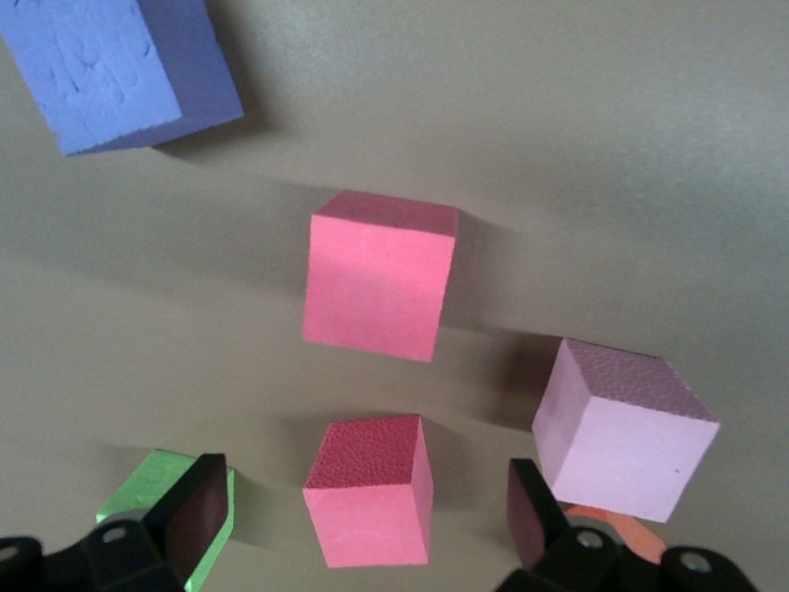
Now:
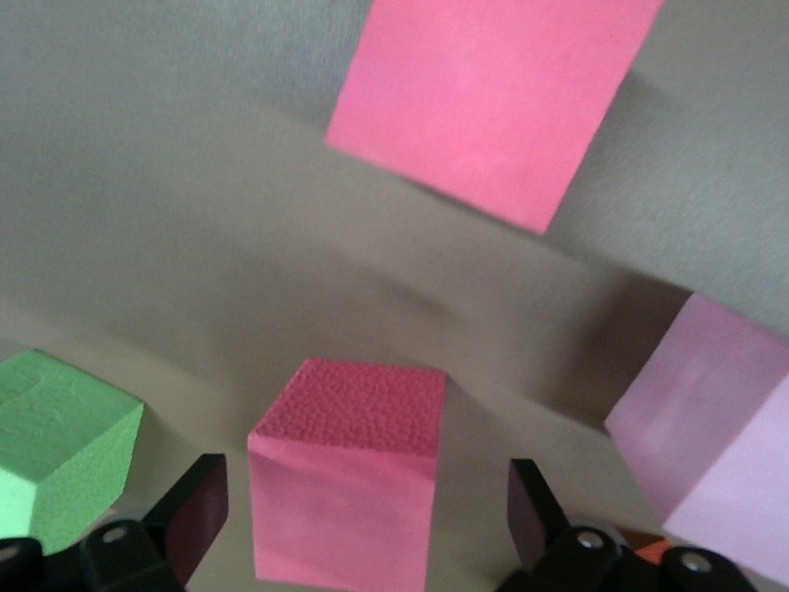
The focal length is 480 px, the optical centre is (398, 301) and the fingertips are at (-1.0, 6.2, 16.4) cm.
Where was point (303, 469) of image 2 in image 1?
[338, 503]
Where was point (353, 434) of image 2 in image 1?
[362, 477]
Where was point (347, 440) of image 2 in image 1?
[359, 482]
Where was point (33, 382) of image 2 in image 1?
[164, 472]
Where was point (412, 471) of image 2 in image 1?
[399, 493]
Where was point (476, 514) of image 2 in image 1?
[466, 498]
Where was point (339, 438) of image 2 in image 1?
[354, 481]
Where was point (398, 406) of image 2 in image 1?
[389, 449]
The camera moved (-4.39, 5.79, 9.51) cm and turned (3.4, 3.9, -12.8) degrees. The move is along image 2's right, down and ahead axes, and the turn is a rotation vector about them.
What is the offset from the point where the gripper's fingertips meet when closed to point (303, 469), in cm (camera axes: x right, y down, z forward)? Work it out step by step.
In image 1: (338, 503)
Lens distortion: small
Without the rotation = (338, 503) rotated by (-3.4, -3.9, 12.8) degrees = (254, 517)
Shift in x = 254 - 303 = -49 px
Pixels from centre = 254 - 398 = -144 px
Depth = (focal length * move right - pixels from centre * move ahead) / shift = (480 * (-4.39) - (-144) * 9.51) / (-49) = (-2107.2 - (-1369.44)) / (-49) = -737.76 / (-49) = 15.1 cm
Right of the camera = (x - centre x) * depth / focal length = (303 - 398) * 15.1 / 480 = -3.0 cm
Down from the camera = (y - centre y) * depth / focal length = (469 - 301) * 15.1 / 480 = 5.3 cm
Offset = (right, down, depth) - fingertips = (-3.0, 5.3, 15.1) - (-1.0, 6.2, 16.4) = (-2.0, -0.9, -1.3) cm
Would closing now pinch that exact spot? maybe
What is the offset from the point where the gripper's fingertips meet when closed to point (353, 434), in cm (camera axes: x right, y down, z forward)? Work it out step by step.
In image 1: (362, 477)
Lens distortion: small
Without the rotation = (362, 477) rotated by (-3.4, -3.9, 12.8) degrees = (285, 495)
Shift in x = 285 - 353 = -68 px
Pixels from centre = 285 - 398 = -113 px
Depth = (focal length * move right - pixels from centre * move ahead) / shift = (480 * (-4.39) - (-113) * 9.51) / (-68) = (-2107.2 - (-1074.63)) / (-68) = -1032.57 / (-68) = 15.2 cm
Right of the camera = (x - centre x) * depth / focal length = (353 - 398) * 15.2 / 480 = -1.4 cm
Down from the camera = (y - centre y) * depth / focal length = (434 - 301) * 15.2 / 480 = 4.2 cm
Offset = (right, down, depth) - fingertips = (-1.4, 4.2, 15.2) - (-1.0, 6.2, 16.4) = (-0.4, -2.0, -1.2) cm
Would closing now pinch that exact spot? no
